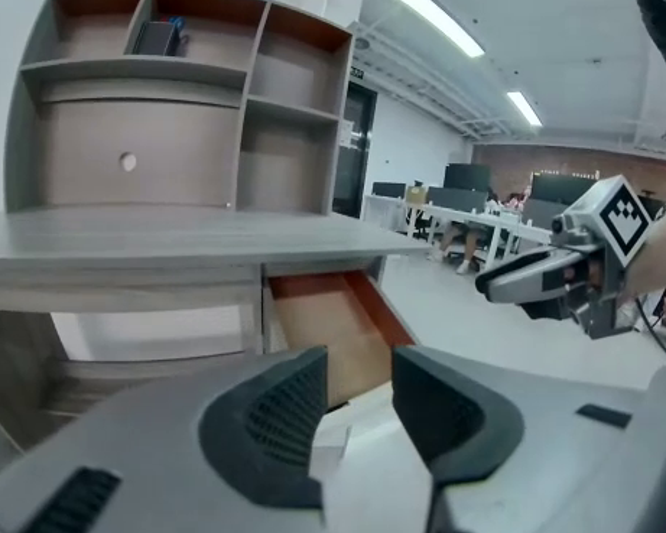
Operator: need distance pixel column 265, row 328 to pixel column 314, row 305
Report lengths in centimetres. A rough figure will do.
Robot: 7 centimetres.
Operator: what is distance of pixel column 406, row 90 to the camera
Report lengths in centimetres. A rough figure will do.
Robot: 225 centimetres.
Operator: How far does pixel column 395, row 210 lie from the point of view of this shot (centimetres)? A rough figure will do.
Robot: 307 centimetres.
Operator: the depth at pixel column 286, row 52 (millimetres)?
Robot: 361 millimetres.
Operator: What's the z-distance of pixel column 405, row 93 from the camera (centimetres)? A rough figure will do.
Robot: 226 centimetres.
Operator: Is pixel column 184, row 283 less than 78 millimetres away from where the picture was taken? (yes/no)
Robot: No.
